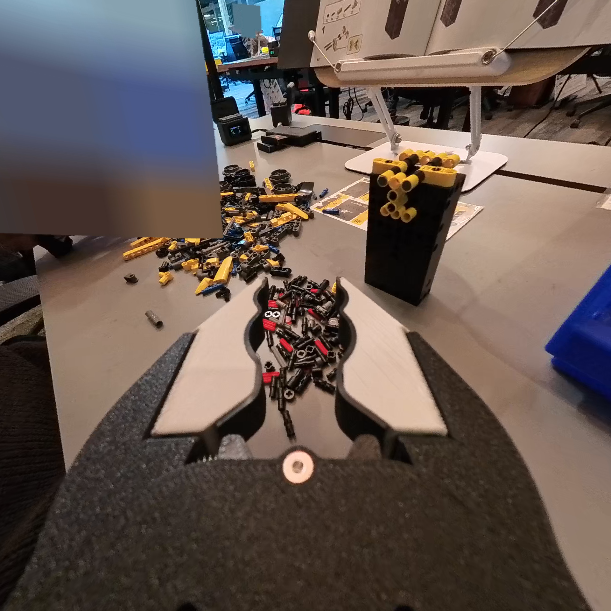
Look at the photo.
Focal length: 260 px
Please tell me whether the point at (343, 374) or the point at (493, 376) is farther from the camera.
Comparing the point at (343, 374) with the point at (493, 376), the object at greater depth is the point at (493, 376).
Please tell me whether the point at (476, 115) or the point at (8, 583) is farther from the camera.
Comparing the point at (476, 115) with the point at (8, 583), the object at greater depth is the point at (476, 115).
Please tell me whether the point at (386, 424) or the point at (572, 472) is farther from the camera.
Comparing the point at (386, 424) with the point at (572, 472), the object at greater depth is the point at (572, 472).
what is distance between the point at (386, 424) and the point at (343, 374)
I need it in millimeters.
Straight-line distance, the point at (386, 424) to the point at (343, 374): 19 mm.
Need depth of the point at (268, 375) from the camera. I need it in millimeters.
The photo places the point at (268, 375) at a depth of 193 mm.
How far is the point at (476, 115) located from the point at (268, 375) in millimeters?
As the crow flies, the point at (476, 115) to the point at (268, 375) is 431 mm.
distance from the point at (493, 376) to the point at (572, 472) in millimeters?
A string stretched from the point at (493, 376) to the point at (572, 472) would measure 58 mm.
